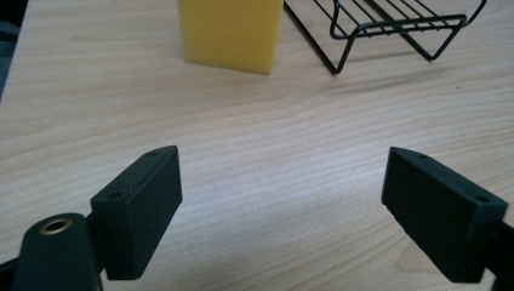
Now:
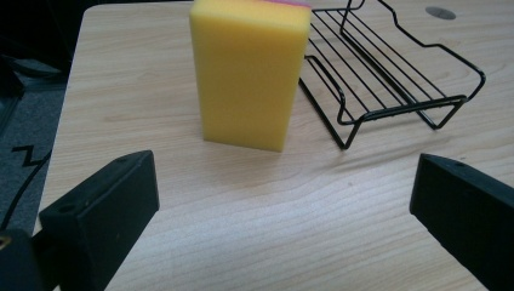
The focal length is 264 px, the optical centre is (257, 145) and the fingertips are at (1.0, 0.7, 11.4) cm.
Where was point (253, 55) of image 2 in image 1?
out of view
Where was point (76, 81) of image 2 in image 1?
[39, 2]
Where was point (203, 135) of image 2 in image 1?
[184, 56]
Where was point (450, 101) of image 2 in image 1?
[448, 22]
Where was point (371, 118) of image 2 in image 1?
[364, 33]
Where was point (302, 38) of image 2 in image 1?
out of view
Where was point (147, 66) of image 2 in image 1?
out of view
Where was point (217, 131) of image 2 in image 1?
[199, 51]
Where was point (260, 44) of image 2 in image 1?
out of view
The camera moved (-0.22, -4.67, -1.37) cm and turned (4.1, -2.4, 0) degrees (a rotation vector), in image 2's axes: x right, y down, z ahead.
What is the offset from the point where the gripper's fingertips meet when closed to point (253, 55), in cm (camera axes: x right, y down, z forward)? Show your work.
In image 1: out of view, so can't triangulate
Depth ≈ 15.9 cm
Right of the camera = (x − centre x) × depth ÷ focal length = (253 − 257) × 15.9 ÷ 264 = -0.2 cm
Down from the camera = (y − centre y) × depth ÷ focal length = (55 − 145) × 15.9 ÷ 264 = -5.4 cm
From the fingertips = (right, down, depth) − fingertips = (-0.2, -5.4, 15.9) − (1.0, 0.7, 11.4) = (-1.2, -6.1, 4.5) cm
Between the fingers? no
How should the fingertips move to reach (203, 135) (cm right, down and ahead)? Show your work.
In image 1: (184, 56)
Lens distortion: small
Without the rotation = (184, 56) rotated by (-4.1, 2.4, 0) degrees = (197, 77)
Disparity in y = 77 − 135 = -58 px
Pixels from centre = 77 − 145 = -68 px
Depth = (focal length × move down − pixels from centre × move ahead) ÷ disparity = (264 × (-4.67) − (-68) × (-1.37)) ÷ (-58) = (-1232.88 − 93.16) ÷ (-58) = -1326.04 ÷ (-58) = 22.9 cm
Right of the camera = (x − centre x) × depth ÷ focal length = (203 − 257) × 22.9 ÷ 264 = -4.7 cm
Down from the camera = (y − centre y) × depth ÷ focal length = (135 − 145) × 22.9 ÷ 264 = -0.9 cm
From the fingertips = (right, down, depth) − fingertips = (-4.7, -0.9, 22.9) − (1.0, 0.7, 11.4) = (-5.7, -1.6, 11.5) cm
Between the fingers? no
